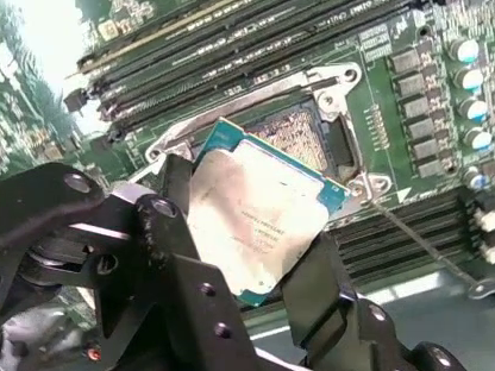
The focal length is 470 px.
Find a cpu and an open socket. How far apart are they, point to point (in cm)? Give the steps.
Cpu: pixel (258, 215), depth ≈ 14.6 cm
Open socket: pixel (301, 134), depth ≈ 21.4 cm
Difference across the image ≈ 4.8 cm
Depth difference = 21.4 - 14.6 = 6.8 cm
Straight-line distance = √(difference across the image² + depth difference²) = √(4.8² + 6.8²) = 8.3 cm
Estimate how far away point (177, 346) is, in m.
0.08
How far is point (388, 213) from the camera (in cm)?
23.6
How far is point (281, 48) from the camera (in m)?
0.20
